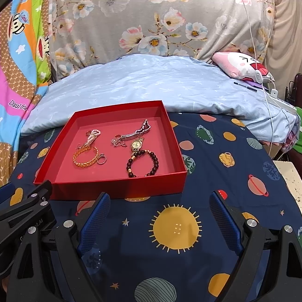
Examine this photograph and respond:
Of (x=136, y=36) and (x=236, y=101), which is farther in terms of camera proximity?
(x=136, y=36)

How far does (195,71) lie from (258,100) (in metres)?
0.437

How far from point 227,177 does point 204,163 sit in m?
0.049

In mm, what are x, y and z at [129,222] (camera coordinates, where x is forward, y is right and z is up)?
(180, -30, -97)

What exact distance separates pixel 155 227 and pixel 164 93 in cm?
39.0

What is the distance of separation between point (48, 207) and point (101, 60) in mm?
1167

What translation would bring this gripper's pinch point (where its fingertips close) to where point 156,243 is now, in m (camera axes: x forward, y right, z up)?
(0.028, -0.004, -0.075)

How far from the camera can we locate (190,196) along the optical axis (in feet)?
0.664

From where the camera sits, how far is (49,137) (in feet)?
1.172

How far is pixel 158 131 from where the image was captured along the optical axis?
1.082ft

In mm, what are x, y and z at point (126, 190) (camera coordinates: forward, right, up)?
(190, -35, -54)

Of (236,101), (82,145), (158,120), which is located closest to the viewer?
(82,145)

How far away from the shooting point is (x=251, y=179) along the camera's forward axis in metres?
0.214

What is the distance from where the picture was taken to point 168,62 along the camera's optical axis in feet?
2.740

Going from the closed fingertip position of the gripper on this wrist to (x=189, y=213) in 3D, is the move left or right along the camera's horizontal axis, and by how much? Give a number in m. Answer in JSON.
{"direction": "right", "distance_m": 0.044}

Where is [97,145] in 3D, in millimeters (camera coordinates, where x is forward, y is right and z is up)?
(305, -118, 12)

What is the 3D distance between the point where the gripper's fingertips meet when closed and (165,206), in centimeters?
7.7

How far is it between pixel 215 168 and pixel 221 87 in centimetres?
44.7

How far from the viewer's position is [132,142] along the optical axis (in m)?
0.284

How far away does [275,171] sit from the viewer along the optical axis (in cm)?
21.9

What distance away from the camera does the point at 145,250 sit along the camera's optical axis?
5.87 inches

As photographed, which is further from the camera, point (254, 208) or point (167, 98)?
point (167, 98)

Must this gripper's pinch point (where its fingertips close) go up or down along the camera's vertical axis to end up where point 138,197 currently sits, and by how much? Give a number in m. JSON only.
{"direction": "down", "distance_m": 0.028}

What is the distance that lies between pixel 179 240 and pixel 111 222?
9.7 centimetres

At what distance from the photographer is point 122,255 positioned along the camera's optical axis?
0.145 meters

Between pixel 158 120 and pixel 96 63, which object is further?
pixel 96 63

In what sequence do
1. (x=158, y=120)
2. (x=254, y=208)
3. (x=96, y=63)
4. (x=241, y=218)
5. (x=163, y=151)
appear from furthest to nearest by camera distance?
(x=96, y=63) > (x=158, y=120) > (x=163, y=151) > (x=254, y=208) > (x=241, y=218)
